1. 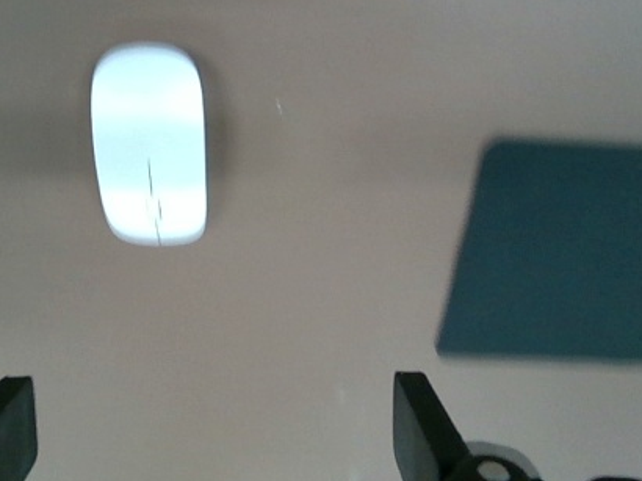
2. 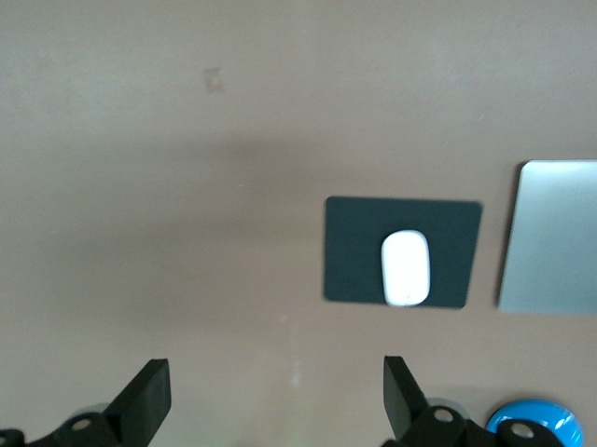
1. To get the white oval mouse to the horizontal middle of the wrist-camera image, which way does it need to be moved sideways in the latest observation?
left
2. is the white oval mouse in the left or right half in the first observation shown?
left
